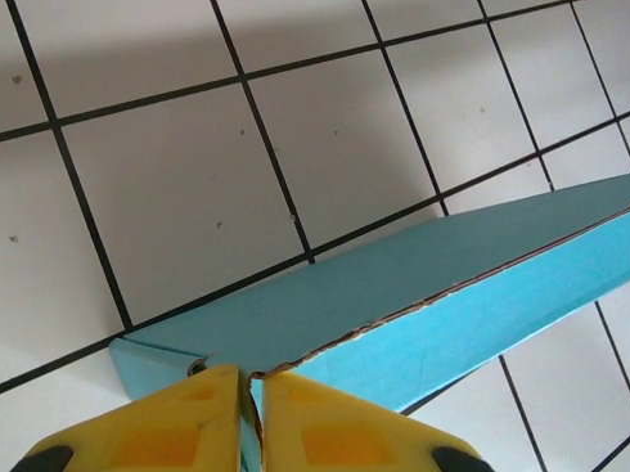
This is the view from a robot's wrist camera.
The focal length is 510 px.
to reach the paper box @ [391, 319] do the jaws go right?
=> Yes.
If the gripper moves 2 in in the direction it points, is it still short of the paper box, or not?
=> No.
